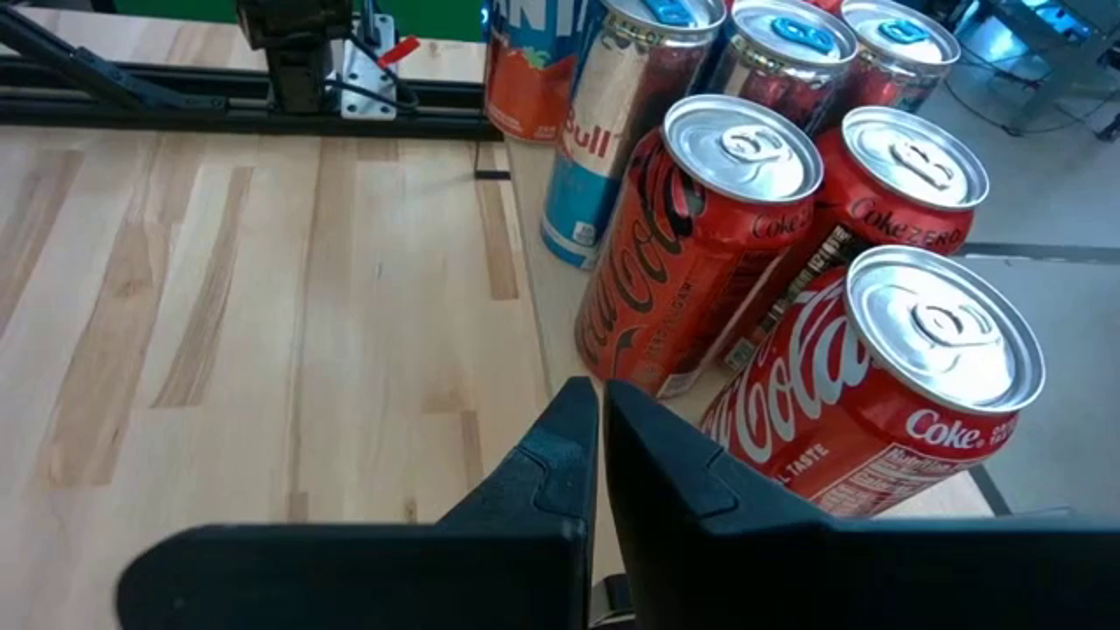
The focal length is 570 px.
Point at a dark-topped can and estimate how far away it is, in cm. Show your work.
Position in the image: (788, 55)
Endpoints: (730, 36), (843, 83)
Size in the image = √((843 − 730)² + (83 − 36)²) = 122 px
Actual size ≈ 4.7 cm
Distance from the camera = focal length × actual size / size in the image = 570 × 4.7 / 122 = 22.0 cm
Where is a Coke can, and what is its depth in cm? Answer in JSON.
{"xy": [881, 392], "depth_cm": 14.2}
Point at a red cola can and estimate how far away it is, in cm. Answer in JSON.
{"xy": [903, 191], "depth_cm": 18.5}
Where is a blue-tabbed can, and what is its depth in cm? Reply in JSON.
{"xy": [648, 35], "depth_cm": 20.3}
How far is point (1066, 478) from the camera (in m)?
1.483
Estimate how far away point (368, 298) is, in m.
0.443
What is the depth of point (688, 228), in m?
0.177
